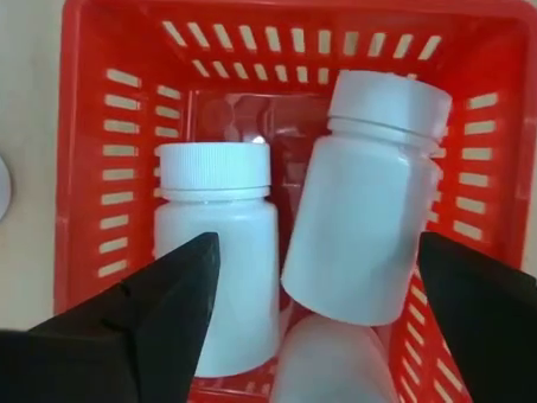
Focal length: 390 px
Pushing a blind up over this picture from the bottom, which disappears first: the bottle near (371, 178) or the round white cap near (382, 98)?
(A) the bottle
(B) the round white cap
A

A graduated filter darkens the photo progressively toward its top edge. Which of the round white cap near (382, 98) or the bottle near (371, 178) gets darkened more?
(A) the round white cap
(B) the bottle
A

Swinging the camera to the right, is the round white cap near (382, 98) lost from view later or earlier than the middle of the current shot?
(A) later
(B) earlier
A

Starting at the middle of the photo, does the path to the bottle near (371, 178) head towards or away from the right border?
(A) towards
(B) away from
A

